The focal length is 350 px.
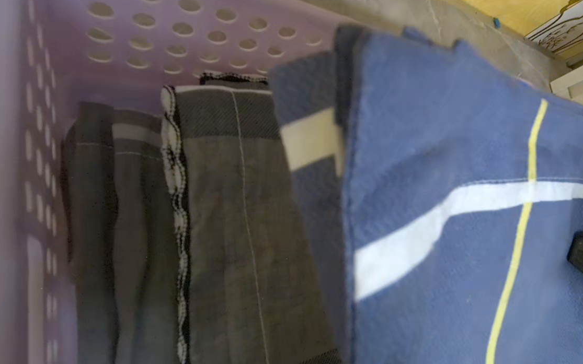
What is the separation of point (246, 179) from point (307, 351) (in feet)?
0.271

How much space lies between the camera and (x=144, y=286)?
0.163 meters

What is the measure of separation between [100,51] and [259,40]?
70 mm

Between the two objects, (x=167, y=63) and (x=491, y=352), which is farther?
(x=167, y=63)

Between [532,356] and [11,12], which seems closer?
[11,12]

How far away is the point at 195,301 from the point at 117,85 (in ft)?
0.362

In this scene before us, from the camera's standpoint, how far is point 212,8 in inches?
6.62

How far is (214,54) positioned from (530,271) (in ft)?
0.618

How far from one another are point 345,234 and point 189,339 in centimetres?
10.7

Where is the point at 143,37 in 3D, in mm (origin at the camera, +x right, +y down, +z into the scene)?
(-63, -61, 180)

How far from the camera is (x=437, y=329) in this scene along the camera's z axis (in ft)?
0.349

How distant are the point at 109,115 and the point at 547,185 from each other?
208mm

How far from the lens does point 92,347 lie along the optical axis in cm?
15.5

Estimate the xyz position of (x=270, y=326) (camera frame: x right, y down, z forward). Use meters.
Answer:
(-0.008, 0.062, 0.166)

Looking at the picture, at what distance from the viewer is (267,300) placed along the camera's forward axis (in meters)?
0.168

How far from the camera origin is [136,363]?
0.512 ft

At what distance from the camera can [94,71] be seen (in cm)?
19.3

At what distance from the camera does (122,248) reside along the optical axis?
0.166 metres

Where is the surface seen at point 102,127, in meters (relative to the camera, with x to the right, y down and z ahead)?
(-0.079, -0.022, 0.179)

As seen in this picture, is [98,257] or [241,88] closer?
[98,257]

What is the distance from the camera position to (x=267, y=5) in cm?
16.9

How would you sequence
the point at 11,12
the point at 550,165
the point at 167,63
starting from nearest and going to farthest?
the point at 11,12
the point at 550,165
the point at 167,63

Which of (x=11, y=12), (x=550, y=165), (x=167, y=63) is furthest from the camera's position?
(x=167, y=63)
